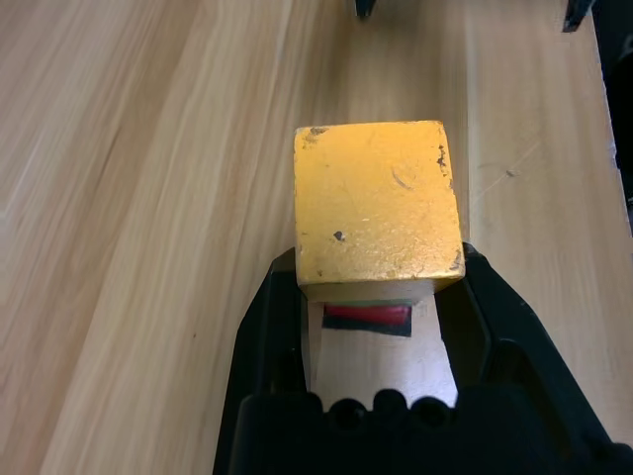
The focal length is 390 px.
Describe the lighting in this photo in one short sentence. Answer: The scene is fairly evenly lit, with a soft bright reflection between the gripper's jaws.
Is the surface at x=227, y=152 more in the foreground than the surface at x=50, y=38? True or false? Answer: True.
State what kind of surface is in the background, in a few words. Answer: A light wood-grain surface
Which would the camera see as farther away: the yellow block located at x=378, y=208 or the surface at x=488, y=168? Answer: The surface at x=488, y=168.
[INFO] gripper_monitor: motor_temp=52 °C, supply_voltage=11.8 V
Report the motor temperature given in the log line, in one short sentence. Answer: The motor temperature is 52 °C.
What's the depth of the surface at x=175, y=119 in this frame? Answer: 26.7 cm.
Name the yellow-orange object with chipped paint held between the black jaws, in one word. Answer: Block
